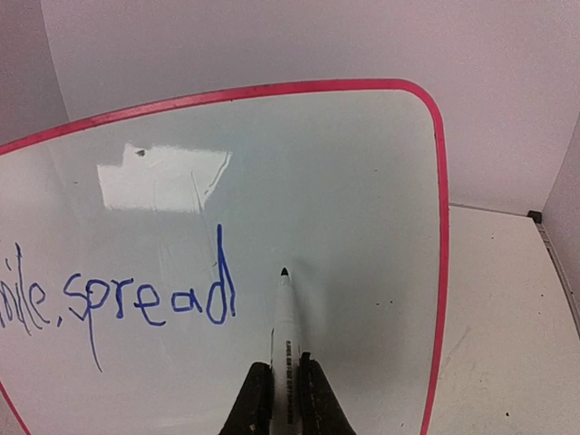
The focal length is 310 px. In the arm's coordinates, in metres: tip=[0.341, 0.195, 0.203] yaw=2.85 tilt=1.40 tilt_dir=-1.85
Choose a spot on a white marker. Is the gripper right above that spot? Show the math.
White marker: pixel (286, 421)
Spot straight below the gripper: (290, 374)
Offset right in the image ≈ -0.001 m
Offset up in the image ≈ -0.020 m
Image right, in the arm's axes = (cos(yaw), sin(yaw)) = (cos(2.85), sin(2.85)) = (-0.958, 0.287)
Image up, in the arm's axes = (-sin(yaw), cos(yaw)) = (-0.287, -0.958)
Move = offset right * image right + offset up * image up = -0.001 * (-0.958, 0.287) + (-0.020) * (-0.287, -0.958) = (0.007, 0.019) m
Goal = tip + move = (0.341, 0.195) + (0.007, 0.019) = (0.348, 0.214) m
Distance to move = sqrt(0.007^2 + 0.019^2) = 0.02025 m
Lined up (within 0.02 m)? 0.02025 >= 0.02, so no
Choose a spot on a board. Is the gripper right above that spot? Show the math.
Board: pixel (154, 219)
Spot straight below the gripper: (290, 374)
Offset right in the image ≈ -0.068 m
Offset up in the image ≈ 0.076 m
Image right, in the arm's axes = (cos(yaw), sin(yaw)) = (cos(2.85), sin(2.85)) = (-0.958, 0.287)
Image up, in the arm's axes = (-sin(yaw), cos(yaw)) = (-0.287, -0.958)
Move = offset right * image right + offset up * image up = -0.068 * (-0.958, 0.287) + 0.076 * (-0.287, -0.958) = (0.043, -0.092) m
Goal = tip + move = (0.341, 0.195) + (0.043, -0.092) = (0.384, 0.103) m
Distance to move = sqrt(0.043^2 + (-0.092)^2) = 0.102 m
Lined up (within 0.02 m)? 0.102 >= 0.02, so no
